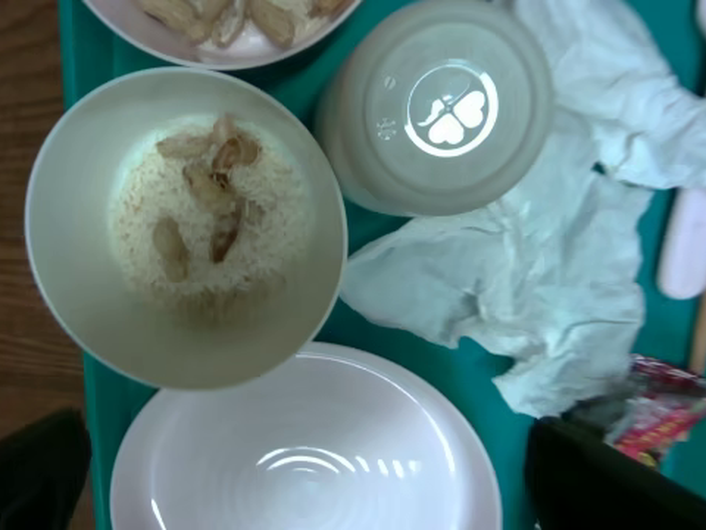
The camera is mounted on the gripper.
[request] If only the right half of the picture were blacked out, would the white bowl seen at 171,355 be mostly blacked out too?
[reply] No
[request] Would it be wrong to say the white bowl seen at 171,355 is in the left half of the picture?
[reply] No
